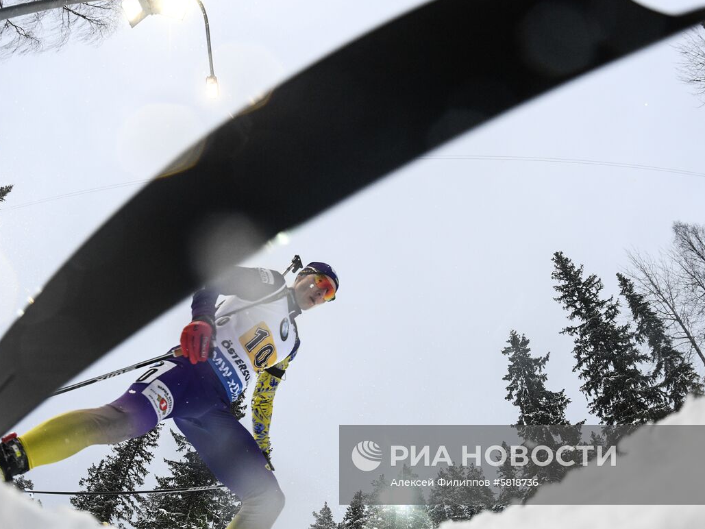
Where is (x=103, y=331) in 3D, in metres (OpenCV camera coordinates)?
(-1.60, 0.43, 2.83)

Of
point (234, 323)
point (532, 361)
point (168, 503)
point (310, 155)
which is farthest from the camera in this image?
point (532, 361)

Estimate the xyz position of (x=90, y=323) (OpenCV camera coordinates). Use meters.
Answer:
(-1.68, 0.38, 2.83)

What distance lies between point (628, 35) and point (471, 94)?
4.90 feet

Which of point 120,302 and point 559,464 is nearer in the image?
point 120,302

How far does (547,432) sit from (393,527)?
6.57 meters

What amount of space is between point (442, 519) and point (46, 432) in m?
17.8

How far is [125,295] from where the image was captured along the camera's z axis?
2896 millimetres

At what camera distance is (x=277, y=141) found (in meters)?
3.71

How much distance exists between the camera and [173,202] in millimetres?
3188

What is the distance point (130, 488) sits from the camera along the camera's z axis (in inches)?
543

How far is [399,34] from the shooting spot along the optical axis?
13.3ft

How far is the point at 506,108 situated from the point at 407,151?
0.83 meters

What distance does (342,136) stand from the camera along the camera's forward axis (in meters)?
3.90

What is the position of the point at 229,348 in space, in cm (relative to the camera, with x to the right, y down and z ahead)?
(-70, 48, 254)

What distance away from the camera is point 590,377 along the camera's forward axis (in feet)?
46.3

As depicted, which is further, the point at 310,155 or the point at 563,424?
the point at 563,424

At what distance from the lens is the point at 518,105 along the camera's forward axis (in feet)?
11.9

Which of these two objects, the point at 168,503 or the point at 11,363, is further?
the point at 168,503

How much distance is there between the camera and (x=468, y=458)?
7311 millimetres

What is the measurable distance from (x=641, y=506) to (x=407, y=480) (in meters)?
20.2

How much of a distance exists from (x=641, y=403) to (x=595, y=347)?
196cm

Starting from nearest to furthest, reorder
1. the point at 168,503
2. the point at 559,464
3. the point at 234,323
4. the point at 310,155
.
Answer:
the point at 234,323, the point at 310,155, the point at 168,503, the point at 559,464
